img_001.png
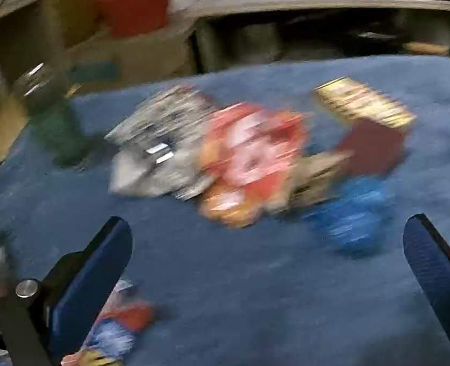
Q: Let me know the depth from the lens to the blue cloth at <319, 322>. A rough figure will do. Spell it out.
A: Twenty-one centimetres.
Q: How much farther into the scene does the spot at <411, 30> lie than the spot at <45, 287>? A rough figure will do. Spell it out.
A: Seventy-one centimetres.
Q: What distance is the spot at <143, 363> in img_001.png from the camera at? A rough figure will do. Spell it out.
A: Twenty centimetres.
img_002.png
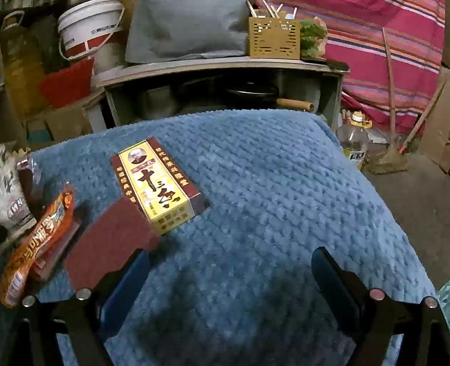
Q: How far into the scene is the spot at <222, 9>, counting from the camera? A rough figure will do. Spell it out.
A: Fifty centimetres.
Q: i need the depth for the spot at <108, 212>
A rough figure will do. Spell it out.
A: Sixteen centimetres.
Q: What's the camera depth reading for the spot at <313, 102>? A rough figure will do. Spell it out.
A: Sixty-five centimetres.
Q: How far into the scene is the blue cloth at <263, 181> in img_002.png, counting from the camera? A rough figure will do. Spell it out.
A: Twenty-one centimetres.
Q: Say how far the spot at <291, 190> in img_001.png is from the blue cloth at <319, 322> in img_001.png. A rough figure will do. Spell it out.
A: Ten centimetres.
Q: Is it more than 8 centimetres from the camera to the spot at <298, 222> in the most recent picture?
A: Yes.
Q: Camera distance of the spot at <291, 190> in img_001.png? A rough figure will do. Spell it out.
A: Twenty-five centimetres.
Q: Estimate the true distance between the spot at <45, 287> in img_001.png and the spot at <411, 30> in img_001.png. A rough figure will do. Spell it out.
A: One hundred three centimetres.
